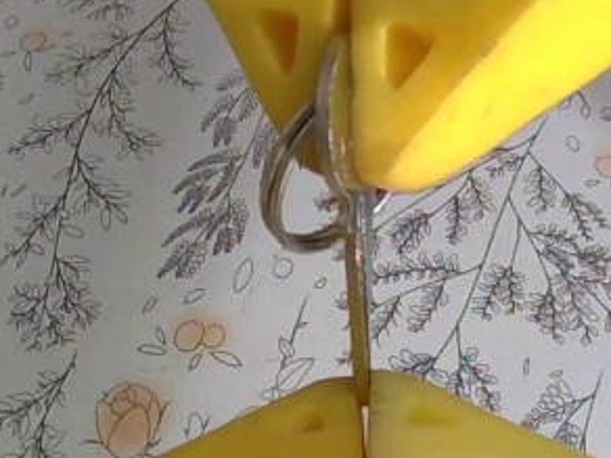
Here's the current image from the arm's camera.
camera to point x=180, y=360 distance pls
22.2 cm

Find the distance between point x=97, y=76 and the camera.
27.8 cm

So how far away from us is point x=124, y=241 in this picture?
24.2 cm

What distance separates point x=34, y=187 from point x=124, y=241?
3.6 cm

Point x=191, y=185 — depth?
25.3 cm

Give the 3D distance separating point x=191, y=185 and point x=180, y=339.
5.1 cm

